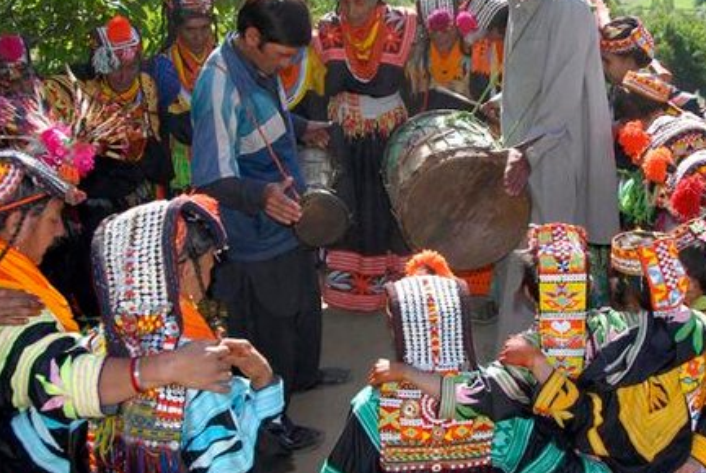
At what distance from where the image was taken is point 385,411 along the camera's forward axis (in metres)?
3.07

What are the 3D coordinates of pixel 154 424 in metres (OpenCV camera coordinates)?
(-0.54, 0.51, 2.62)

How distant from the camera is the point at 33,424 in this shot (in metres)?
2.76

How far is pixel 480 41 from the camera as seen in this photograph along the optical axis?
6.68 metres

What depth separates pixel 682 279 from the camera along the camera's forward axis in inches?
120

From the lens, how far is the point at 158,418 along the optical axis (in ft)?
8.58

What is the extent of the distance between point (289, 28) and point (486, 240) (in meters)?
1.60

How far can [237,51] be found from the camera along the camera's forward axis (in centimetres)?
424

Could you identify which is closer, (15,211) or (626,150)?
(15,211)

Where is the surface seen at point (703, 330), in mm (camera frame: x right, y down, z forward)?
(1169, 313, 3069)

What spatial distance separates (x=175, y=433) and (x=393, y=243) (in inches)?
163

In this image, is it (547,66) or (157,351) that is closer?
(157,351)

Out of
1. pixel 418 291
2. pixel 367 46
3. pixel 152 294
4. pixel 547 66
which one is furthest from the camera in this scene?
pixel 367 46

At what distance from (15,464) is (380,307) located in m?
4.11

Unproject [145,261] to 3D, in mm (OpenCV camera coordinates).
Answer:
(-533, 65, 2494)

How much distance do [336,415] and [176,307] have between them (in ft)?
9.87

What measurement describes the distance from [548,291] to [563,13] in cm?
215

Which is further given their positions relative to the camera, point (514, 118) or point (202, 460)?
point (514, 118)

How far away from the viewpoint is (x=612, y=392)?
3105mm

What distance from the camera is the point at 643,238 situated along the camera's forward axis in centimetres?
304

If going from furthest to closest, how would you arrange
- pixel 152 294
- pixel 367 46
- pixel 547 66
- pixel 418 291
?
1. pixel 367 46
2. pixel 547 66
3. pixel 418 291
4. pixel 152 294

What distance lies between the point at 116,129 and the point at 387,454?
1698 millimetres

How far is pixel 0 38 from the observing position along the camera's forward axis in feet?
17.6
